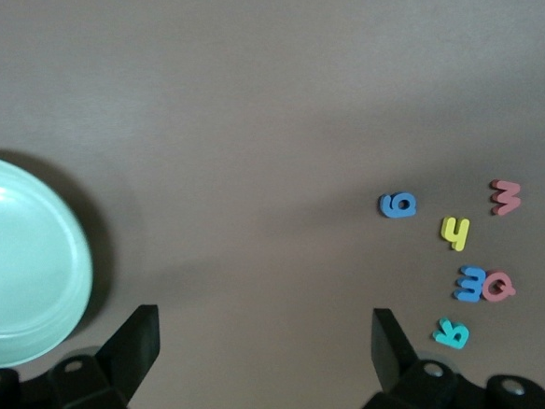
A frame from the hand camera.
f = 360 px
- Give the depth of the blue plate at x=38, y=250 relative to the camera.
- 33.3 centimeters.
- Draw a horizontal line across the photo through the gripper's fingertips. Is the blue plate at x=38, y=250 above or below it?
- Above.
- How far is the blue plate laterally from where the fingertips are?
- Left 22.3 centimeters.
